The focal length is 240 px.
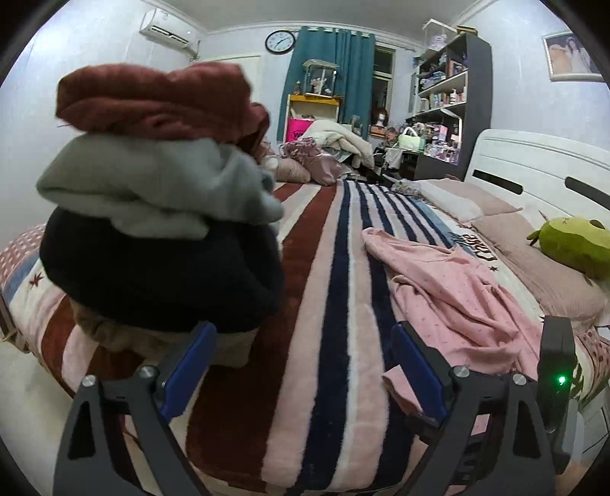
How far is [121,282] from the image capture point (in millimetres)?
128

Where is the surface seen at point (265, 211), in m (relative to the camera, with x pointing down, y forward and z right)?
(-0.031, 0.153, -0.025)

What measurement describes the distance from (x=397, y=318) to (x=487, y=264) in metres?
0.46

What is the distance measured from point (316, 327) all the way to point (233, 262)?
0.567 ft

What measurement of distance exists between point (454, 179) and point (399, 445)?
1689 millimetres

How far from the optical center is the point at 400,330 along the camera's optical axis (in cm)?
10.1

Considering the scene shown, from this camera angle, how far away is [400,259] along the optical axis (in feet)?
1.38

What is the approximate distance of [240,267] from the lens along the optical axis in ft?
0.43

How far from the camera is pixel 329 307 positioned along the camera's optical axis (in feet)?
1.02

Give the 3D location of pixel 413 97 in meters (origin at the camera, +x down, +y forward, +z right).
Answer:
(-1.971, 2.141, 1.349)

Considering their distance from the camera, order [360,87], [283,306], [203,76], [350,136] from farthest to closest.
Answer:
[360,87] > [350,136] > [283,306] > [203,76]

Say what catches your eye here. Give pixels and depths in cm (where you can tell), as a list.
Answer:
- striped blanket [336, 290]: 34.7 cm
- green plush toy [572, 244]
- pink dotted garment [458, 290]

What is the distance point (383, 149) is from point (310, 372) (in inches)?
105.15

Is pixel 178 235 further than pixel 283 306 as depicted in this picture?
No

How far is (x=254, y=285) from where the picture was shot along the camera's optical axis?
13.5 centimetres

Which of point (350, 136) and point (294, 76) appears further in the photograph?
point (294, 76)

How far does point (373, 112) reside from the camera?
2.51 meters

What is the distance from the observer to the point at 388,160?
1.89 metres
